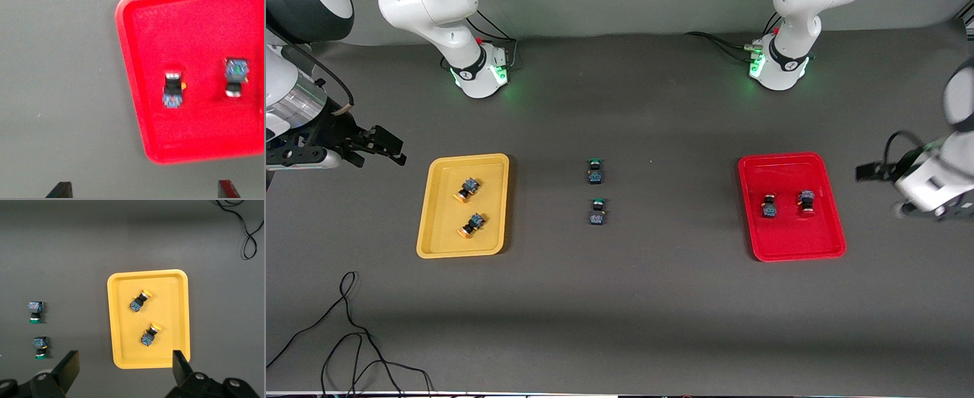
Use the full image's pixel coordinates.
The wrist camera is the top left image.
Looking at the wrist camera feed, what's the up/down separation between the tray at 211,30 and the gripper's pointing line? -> Up: 16.5 centimetres.
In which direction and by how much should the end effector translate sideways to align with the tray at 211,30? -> Right: 9.7 centimetres.
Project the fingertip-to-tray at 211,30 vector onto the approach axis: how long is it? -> Approx. 28.9 centimetres.
